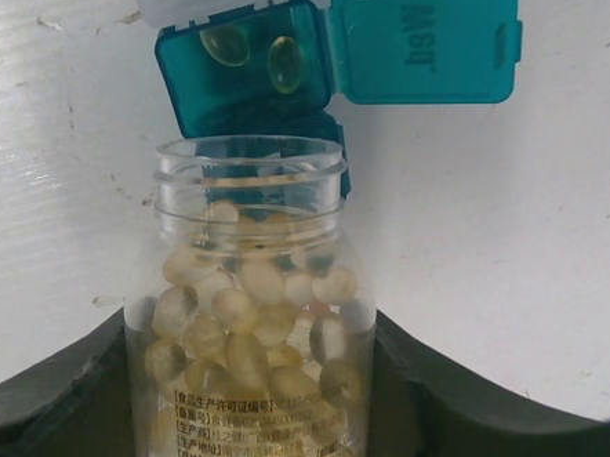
Query: Can you estimate how far the point at <605, 304> is from the teal-blue box at <244, 76>?
Result: 183 millimetres
Query: As seen in the photo, which lies farther from the camera: the teal-blue box at <244, 76> or the point at <367, 370>?
Result: the teal-blue box at <244, 76>
Query: in the picture how much farther away the point at <493, 111> is than the point at <211, 26>
Result: 51 millimetres
Query: Range to the point at <209, 162>?
Result: 95 millimetres
Query: Between the point at <493, 111> and the point at <494, 152>, how far is it?
Result: 15 millimetres
